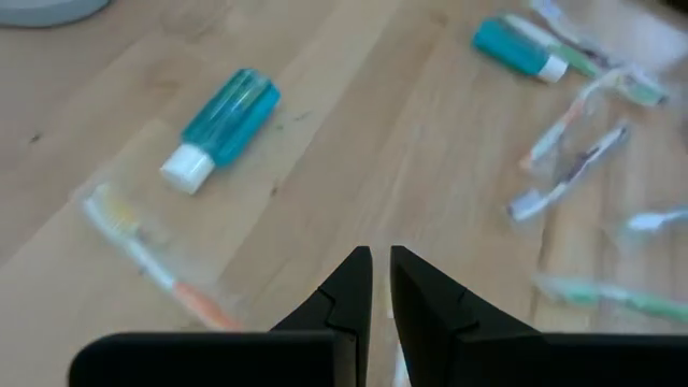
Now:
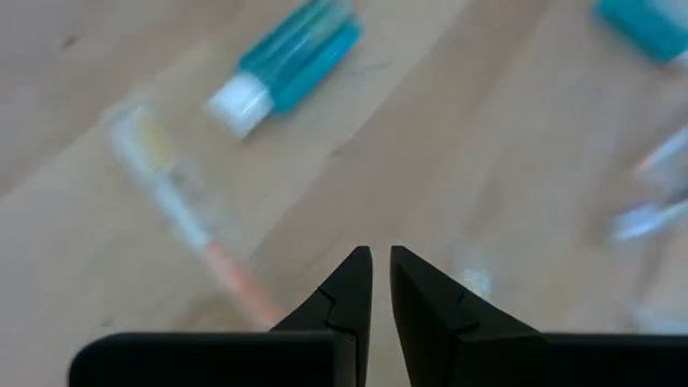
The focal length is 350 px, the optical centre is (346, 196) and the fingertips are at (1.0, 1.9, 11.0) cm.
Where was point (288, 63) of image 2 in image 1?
[223, 129]
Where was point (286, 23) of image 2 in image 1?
[217, 96]
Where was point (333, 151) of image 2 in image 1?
[273, 189]
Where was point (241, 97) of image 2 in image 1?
[187, 162]
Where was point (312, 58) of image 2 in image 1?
[241, 122]
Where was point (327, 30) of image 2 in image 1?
[252, 96]
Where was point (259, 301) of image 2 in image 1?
[225, 323]
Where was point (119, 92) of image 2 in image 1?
[84, 174]
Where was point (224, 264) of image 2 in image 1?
[191, 296]
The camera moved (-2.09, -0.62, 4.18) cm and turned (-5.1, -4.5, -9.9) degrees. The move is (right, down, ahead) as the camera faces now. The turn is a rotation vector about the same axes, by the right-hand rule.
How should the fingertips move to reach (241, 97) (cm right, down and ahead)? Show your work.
Match in image 1: (187, 162)
Lens distortion: small, but the point shifts too little to triangulate reliably
Depth ≈ 15.8 cm
Right of the camera = (x - centre x) × depth / focal length = (241 - 346) × 15.8 / 350 = -4.7 cm
Down from the camera = (y - centre y) × depth / focal length = (97 - 196) × 15.8 / 350 = -4.5 cm
Offset = (right, down, depth) - fingertips = (-4.7, -4.5, 15.8) - (1.0, 1.9, 11.0) = (-5.7, -6.4, 4.8) cm
Between the fingers? no
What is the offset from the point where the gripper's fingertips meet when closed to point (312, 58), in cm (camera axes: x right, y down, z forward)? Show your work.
Match in image 1: (241, 122)
Lens distortion: small
Corrected for the turn = (241, 122) rotated by (5.1, 4.5, 9.9) degrees = (285, 76)
Parallax in x = 285 - 312 = -27 px
Pixels from centre = 285 - 346 = -61 px
Depth = (focal length × move right - pixels from centre × move ahead) / parallax = (350 × (-2.09) - (-61) × 4.18) / (-27) = (-731.5 - (-254.98)) / (-27) = -476.52 / (-27) = 17.6 cm
Right of the camera = (x - centre x) × depth / focal length = (312 - 346) × 17.6 / 350 = -1.7 cm
Down from the camera = (y - centre y) × depth / focal length = (58 - 196) × 17.6 / 350 = -6.9 cm
Offset = (right, down, depth) - fingertips = (-1.7, -6.9, 17.6) - (1.0, 1.9, 11.0) = (-2.7, -8.8, 6.6) cm
Between the fingers? no
